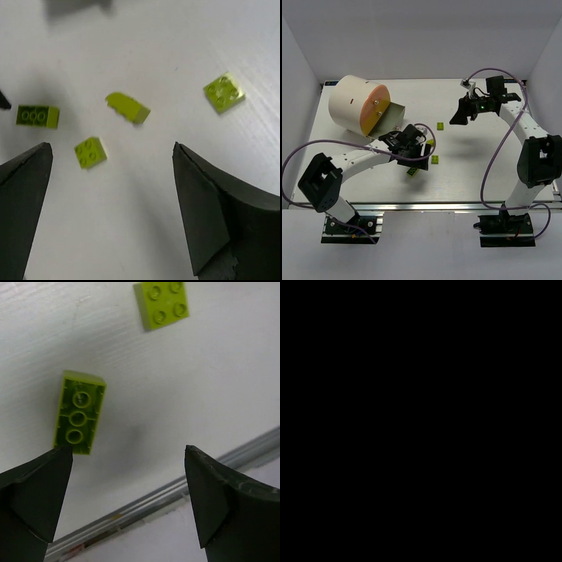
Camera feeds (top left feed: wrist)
With the gripper as reference, the sloped brick at 128,107 sits to the right.
Laterally, the flat square brick at 224,92 lies away from the gripper tips by 4.4 inches to the right.
The remaining forward travel before the fingers are even with the flat square brick at 224,92 is 4.7 inches.
